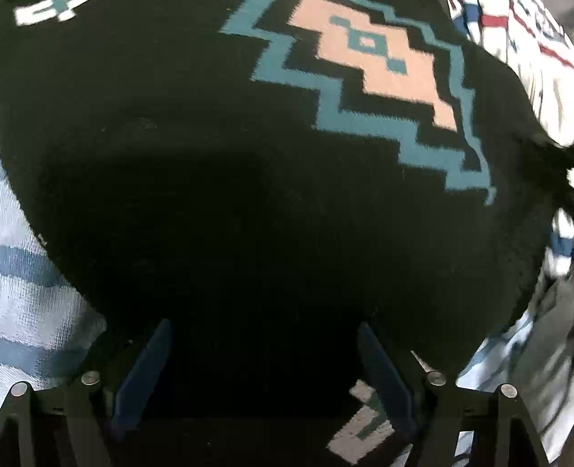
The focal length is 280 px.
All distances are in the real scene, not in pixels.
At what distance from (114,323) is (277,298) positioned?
78 mm

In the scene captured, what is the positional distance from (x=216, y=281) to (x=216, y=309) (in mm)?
13

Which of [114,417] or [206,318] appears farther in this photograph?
[206,318]

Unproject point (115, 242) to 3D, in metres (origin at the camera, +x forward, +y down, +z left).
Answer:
(0.106, 0.004, 0.075)

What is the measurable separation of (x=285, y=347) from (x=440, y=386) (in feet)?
0.258

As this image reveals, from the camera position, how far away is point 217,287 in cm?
11.9

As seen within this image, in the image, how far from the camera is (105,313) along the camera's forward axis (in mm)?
104

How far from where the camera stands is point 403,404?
68 millimetres

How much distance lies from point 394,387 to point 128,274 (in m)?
0.116

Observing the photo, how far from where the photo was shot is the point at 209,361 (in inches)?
4.71

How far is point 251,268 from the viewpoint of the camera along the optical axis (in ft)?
0.401

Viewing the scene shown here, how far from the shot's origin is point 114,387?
0.060 metres

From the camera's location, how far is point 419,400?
0.065 meters

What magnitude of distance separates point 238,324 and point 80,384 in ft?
0.249

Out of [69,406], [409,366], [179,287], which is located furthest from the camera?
[179,287]

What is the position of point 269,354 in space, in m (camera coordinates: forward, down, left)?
(0.127, 0.059, 0.008)

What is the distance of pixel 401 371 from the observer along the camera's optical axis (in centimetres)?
7.9

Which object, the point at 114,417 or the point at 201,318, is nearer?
the point at 114,417

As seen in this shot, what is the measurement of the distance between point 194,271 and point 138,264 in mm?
26

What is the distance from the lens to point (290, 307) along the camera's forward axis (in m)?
0.128

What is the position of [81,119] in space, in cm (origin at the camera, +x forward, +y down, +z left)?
(9.9, -5.7, 9.8)

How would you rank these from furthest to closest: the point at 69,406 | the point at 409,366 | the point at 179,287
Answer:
the point at 179,287, the point at 409,366, the point at 69,406

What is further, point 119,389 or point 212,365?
point 212,365
